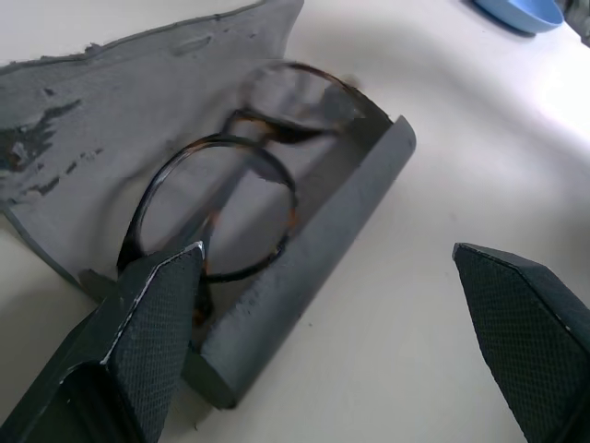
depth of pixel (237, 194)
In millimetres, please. 135
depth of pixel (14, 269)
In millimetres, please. 105
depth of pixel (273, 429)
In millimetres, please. 109
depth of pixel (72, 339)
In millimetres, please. 61
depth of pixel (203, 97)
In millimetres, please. 154
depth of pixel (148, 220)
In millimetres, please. 122
